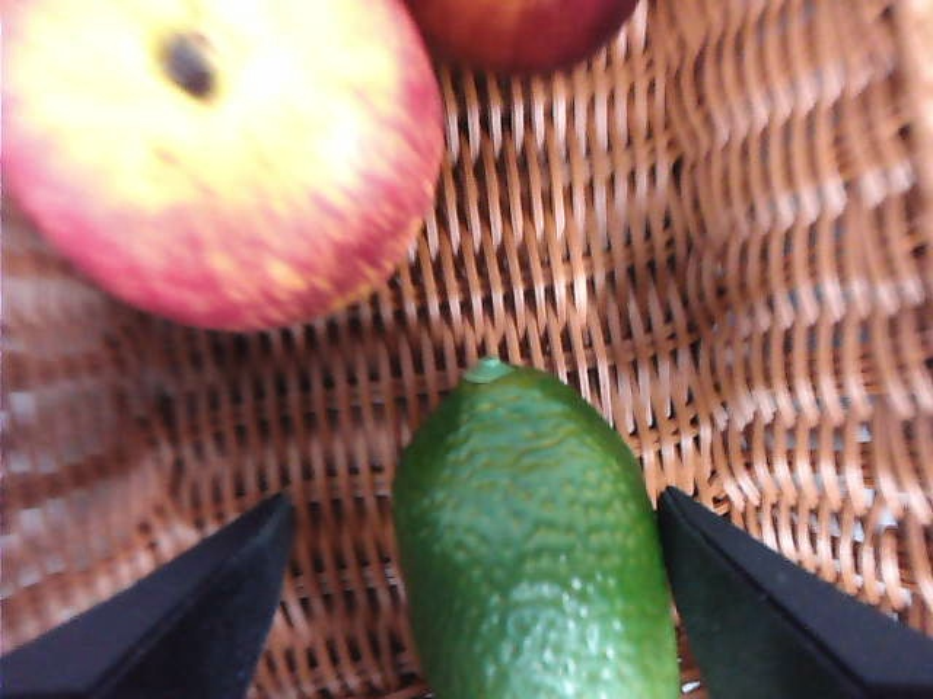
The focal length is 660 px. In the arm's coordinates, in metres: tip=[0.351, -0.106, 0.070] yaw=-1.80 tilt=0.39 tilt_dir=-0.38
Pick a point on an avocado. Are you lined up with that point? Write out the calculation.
Avocado: at (532, 546)
Where the gripper would land: (482, 509)
Gap right in the picture ≈ 0.007 m
Gap up in the picture ≈ -0.003 m
Picture right, in the arm's axes = (cos(yaw), sin(yaw)) = (cos(-1.80), sin(-1.80)) = (-0.227, -0.974)
Picture up, in the arm's axes = (-sin(yaw), cos(yaw)) = (0.974, -0.227)
Move = gap right · picture right + gap up · picture up = 0.007 · (-0.227, -0.974) + (-0.003) · (0.974, -0.227) = (-0.005, -0.006) m
Target = tip + move = (0.351, -0.106) + (-0.005, -0.006) = (0.346, -0.112) m
Length of the move = √((-0.005)² + (-0.006)²) = 0.008 m
Lined up (within 0.02 m)? 0.008 < 0.02, so yes
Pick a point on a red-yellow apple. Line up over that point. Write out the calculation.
Red-yellow apple: at (220, 146)
Where the gripper would land: (482, 509)
Gap right in the picture ≈ -0.038 m
Gap up in the picture ≈ 0.058 m
Picture right, in the arm's axes = (cos(yaw), sin(yaw)) = (cos(-1.80), sin(-1.80)) = (-0.227, -0.974)
Picture up, in the arm's axes = (-sin(yaw), cos(yaw)) = (0.974, -0.227)
Move = gap right · picture right + gap up · picture up = -0.038 · (-0.227, -0.974) + 0.058 · (0.974, -0.227) = (0.065, 0.024) m
Target = tip + move = (0.351, -0.106) + (0.065, 0.024) = (0.416, -0.082) m
Length of the move = √(0.065² + 0.024²) = 0.069 m
Lined up before moving (within 0.02 m)? 0.069 ≥ 0.02, so no
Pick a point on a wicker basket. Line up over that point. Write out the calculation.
Wicker basket: at (758, 291)
Where the gripper would land: (482, 509)
Gap right in the picture ≈ 0.064 m
Gap up in the picture ≈ 0.044 m
Picture right, in the arm's axes = (cos(yaw), sin(yaw)) = (cos(-1.80), sin(-1.80)) = (-0.227, -0.974)
Picture up, in the arm's axes = (-sin(yaw), cos(yaw)) = (0.974, -0.227)
Move = gap right · picture right + gap up · picture up = 0.064 · (-0.227, -0.974) + 0.044 · (0.974, -0.227) = (0.028, -0.072) m
Target = tip + move = (0.351, -0.106) + (0.028, -0.072) = (0.379, -0.178) m
Length of the move = √(0.028² + (-0.072)²) = 0.077 m
Lined up before moving (within 0.02 m)? 0.077 ≥ 0.02, so no
